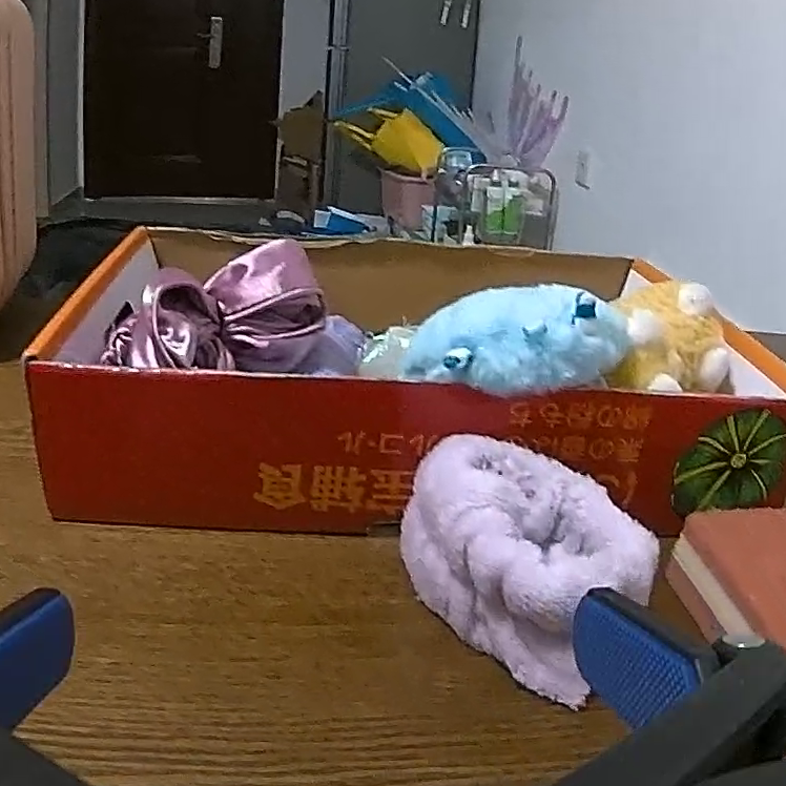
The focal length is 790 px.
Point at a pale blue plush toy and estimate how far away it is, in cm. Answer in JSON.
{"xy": [549, 338], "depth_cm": 26.4}
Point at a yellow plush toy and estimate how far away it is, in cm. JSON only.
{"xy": [688, 362], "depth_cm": 33.5}
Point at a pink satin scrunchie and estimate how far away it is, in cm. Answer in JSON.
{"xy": [256, 319], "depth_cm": 35.8}
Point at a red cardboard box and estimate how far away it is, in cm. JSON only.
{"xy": [204, 452], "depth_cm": 29.1}
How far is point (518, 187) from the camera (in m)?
1.86
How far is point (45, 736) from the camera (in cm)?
20.6
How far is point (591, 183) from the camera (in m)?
1.74
